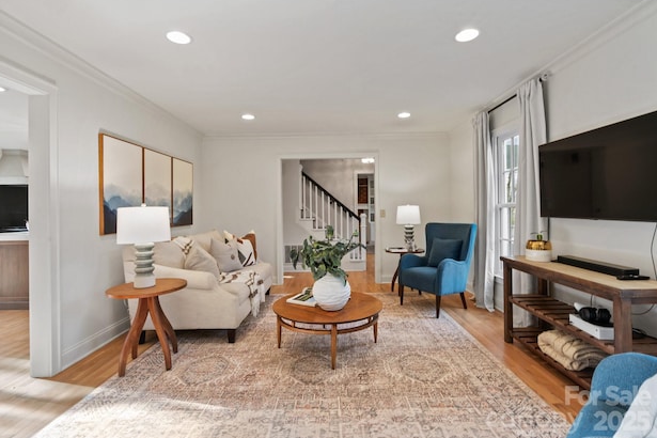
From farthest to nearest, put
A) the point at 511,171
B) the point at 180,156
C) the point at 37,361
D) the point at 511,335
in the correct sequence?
the point at 180,156
the point at 511,171
the point at 511,335
the point at 37,361

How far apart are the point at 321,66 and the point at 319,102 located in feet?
2.83

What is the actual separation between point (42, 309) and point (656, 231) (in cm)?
420

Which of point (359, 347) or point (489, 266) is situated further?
point (489, 266)

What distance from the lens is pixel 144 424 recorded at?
1786 mm

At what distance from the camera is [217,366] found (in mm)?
2424

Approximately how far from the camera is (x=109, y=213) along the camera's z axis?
296 centimetres

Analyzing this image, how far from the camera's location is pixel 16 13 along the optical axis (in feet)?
6.48

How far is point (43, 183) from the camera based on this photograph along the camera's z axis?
2.34 m

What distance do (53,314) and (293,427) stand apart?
2010mm

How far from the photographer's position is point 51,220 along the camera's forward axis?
7.75ft

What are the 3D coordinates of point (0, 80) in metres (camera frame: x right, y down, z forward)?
(-2.14, -0.90, 2.09)

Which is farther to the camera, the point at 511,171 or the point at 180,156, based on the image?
the point at 180,156

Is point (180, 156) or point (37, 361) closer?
point (37, 361)

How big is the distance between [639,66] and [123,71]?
3.88 m

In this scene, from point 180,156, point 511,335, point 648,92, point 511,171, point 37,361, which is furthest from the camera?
point 180,156

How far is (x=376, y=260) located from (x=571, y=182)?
10.1ft

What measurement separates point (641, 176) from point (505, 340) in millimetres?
1686

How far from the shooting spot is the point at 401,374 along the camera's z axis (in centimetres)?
227

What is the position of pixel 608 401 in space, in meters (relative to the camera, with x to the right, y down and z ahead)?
(0.89, 0.58, 0.98)

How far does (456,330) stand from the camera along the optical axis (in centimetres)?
310

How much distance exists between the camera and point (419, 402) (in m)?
1.94

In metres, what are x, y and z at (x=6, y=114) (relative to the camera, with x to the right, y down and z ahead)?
(-3.60, -1.17, 3.58)
